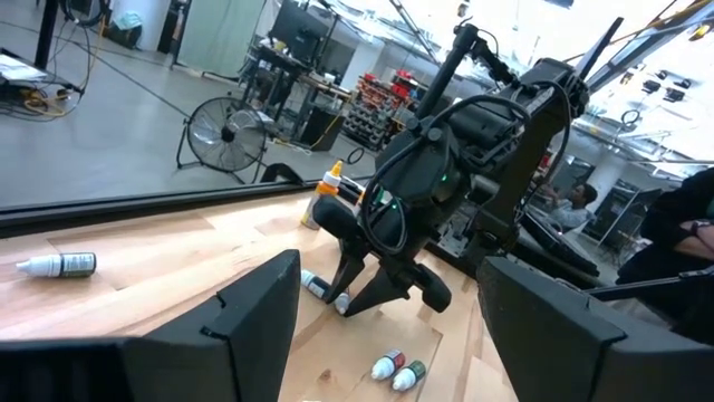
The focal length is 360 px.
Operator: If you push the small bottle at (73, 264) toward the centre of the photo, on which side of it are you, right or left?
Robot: left
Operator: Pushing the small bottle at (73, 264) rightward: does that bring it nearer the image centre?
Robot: yes
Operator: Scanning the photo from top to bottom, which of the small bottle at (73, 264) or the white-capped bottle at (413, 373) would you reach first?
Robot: the small bottle
